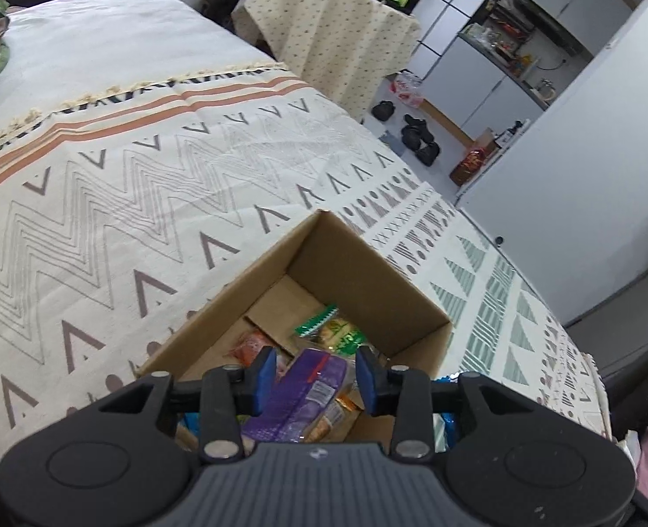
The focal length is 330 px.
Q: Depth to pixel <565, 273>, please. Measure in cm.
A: 130.5 centimeters
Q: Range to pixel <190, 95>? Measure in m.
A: 0.440 meters
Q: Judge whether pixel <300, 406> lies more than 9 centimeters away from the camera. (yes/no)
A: yes
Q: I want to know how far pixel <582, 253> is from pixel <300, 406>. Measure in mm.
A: 1628 millimeters
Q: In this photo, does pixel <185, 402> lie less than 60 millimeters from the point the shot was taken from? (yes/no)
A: no
